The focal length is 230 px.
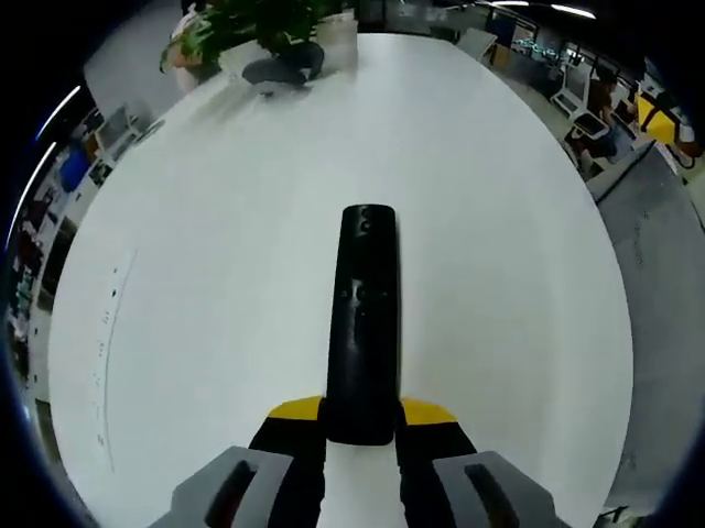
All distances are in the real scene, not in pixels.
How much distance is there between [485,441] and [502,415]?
21 millimetres

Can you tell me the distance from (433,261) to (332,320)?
8.2 centimetres

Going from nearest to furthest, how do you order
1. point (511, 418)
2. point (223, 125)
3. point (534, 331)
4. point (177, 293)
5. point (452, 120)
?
1. point (511, 418)
2. point (534, 331)
3. point (177, 293)
4. point (452, 120)
5. point (223, 125)

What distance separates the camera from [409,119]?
0.233 metres

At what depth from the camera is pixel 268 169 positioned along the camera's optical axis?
0.204 metres

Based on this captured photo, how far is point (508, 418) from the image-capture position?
115 mm

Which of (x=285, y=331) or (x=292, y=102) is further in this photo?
(x=292, y=102)

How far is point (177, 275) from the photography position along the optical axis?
164 millimetres

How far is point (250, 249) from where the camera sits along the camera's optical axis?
0.169 metres

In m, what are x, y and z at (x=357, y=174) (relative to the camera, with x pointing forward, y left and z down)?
(0.194, 0.006, -0.097)

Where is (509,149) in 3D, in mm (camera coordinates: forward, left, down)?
(214, -181, -166)

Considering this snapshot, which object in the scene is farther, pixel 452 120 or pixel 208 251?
pixel 452 120

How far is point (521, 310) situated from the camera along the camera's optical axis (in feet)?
0.468

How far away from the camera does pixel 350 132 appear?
0.728 feet

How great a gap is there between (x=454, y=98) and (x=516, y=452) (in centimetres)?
44.6

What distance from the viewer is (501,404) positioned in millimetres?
120

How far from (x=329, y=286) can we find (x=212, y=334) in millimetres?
98

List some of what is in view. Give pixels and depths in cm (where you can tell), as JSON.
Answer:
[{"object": "plant", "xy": [247, 22]}, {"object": "long black remote control", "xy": [362, 319], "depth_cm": 12.3}]
